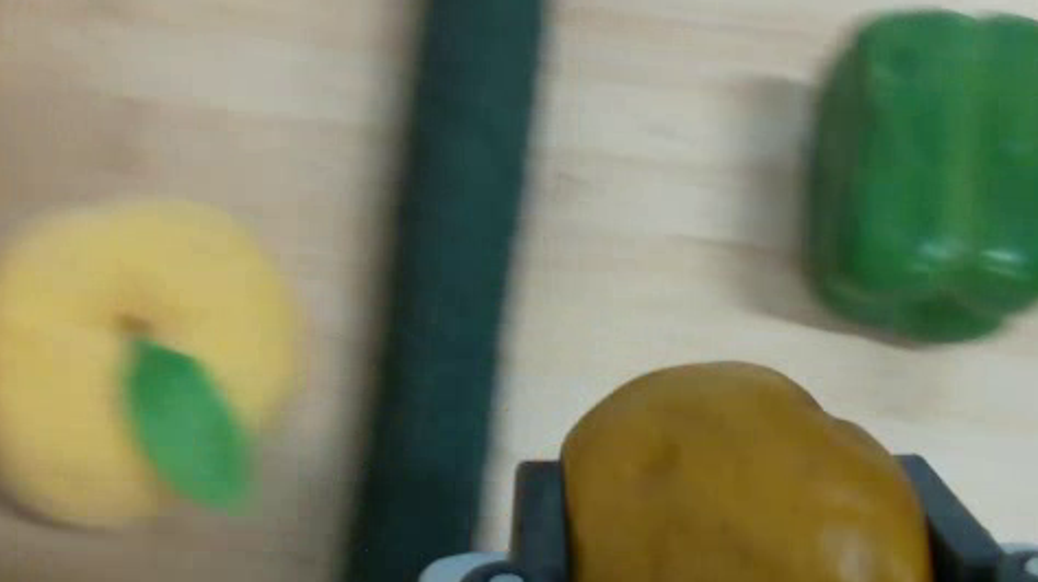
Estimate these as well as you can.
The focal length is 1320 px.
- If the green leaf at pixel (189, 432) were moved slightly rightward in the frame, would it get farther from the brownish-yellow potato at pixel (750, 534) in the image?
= no
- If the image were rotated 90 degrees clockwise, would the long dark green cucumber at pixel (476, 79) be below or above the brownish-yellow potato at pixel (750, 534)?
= above
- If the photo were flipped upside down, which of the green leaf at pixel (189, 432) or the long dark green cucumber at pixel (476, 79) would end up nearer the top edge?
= the green leaf
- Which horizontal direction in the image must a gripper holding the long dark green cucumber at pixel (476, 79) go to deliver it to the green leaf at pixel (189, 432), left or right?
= left
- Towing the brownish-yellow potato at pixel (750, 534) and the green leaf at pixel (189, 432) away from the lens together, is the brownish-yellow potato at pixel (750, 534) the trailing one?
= yes
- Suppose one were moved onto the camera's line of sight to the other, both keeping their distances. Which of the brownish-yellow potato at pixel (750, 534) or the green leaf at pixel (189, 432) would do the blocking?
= the brownish-yellow potato
